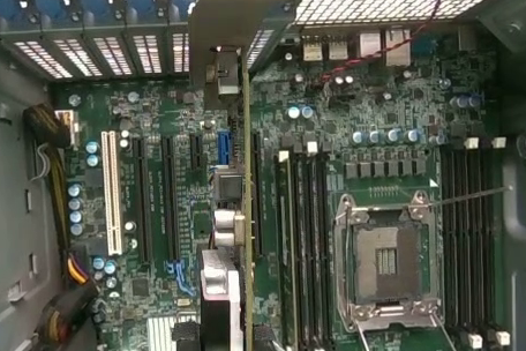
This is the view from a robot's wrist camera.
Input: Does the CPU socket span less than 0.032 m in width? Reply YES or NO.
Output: NO
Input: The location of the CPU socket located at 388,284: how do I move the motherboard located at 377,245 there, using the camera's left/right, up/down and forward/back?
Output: right: 0.008 m, down: 0.029 m, forward: 0.001 m
